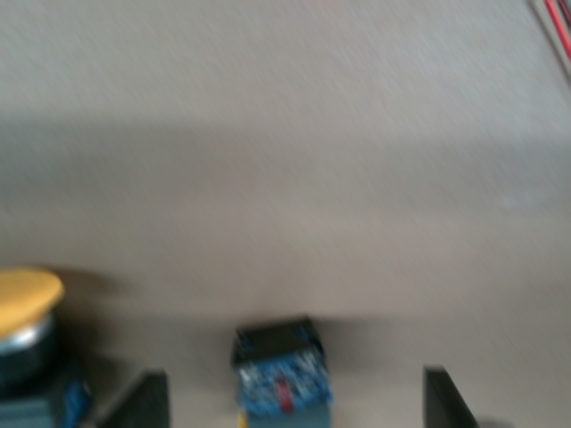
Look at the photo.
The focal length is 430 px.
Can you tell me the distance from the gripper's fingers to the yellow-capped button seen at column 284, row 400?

1.0 centimetres

